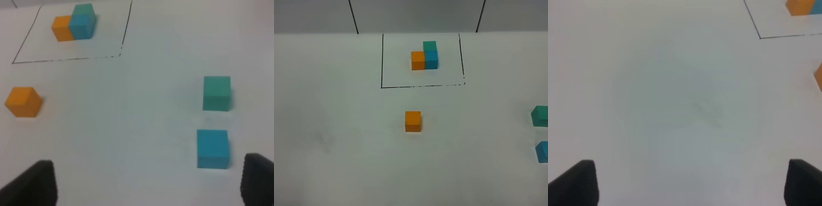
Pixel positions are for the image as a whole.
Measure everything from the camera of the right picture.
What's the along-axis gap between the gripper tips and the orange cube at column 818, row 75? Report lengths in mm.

298 millimeters.

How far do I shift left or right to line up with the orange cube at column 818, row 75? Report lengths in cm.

Right: 24.8 centimeters.

